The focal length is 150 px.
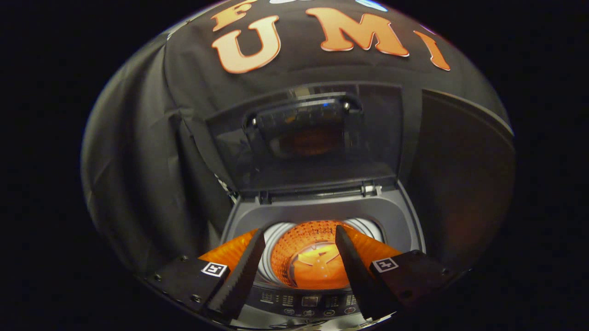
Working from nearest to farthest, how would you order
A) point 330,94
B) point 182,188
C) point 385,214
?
point 330,94
point 385,214
point 182,188

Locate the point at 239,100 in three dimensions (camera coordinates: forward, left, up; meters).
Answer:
(0.494, 0.236, 0.307)

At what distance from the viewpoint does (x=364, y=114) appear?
23.9 centimetres

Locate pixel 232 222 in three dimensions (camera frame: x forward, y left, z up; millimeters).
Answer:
(312, 161, -153)

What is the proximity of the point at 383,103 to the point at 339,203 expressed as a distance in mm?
259

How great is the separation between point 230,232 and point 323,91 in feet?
1.286

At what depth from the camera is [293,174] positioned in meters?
0.332

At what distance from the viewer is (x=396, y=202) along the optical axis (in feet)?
0.862

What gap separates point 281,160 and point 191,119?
21.35 inches

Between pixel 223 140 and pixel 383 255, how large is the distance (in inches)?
13.94

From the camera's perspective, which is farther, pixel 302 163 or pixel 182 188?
pixel 182 188

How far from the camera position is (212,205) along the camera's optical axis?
0.615 meters

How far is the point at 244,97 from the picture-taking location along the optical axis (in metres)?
0.488

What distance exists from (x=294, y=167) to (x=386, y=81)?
518 millimetres

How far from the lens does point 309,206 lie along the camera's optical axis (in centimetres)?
32.6

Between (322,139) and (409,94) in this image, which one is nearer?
(322,139)

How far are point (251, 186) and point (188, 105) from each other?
1.795 feet

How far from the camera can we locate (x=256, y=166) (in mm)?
331

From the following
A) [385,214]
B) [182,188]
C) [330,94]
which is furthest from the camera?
[182,188]

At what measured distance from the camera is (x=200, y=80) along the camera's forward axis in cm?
42.0

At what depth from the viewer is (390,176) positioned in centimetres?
30.1

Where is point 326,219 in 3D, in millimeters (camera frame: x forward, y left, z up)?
(353, -69, -150)

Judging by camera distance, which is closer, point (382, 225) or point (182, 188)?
point (382, 225)
